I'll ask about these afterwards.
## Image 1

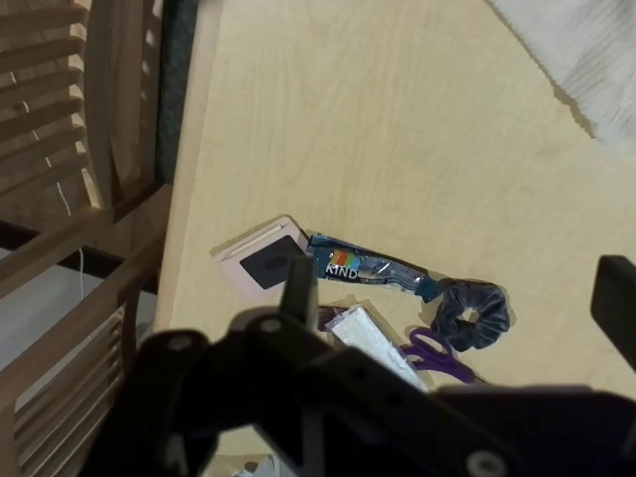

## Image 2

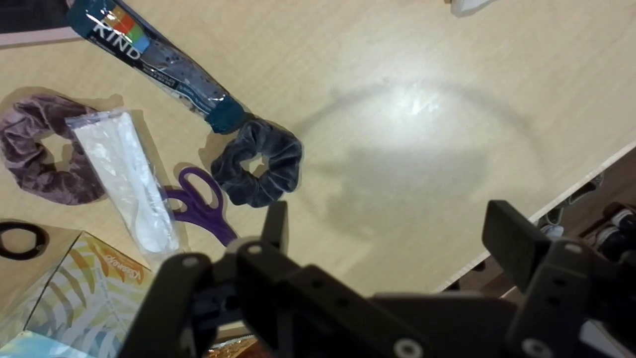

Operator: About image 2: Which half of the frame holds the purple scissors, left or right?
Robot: left
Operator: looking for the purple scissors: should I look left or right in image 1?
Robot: right
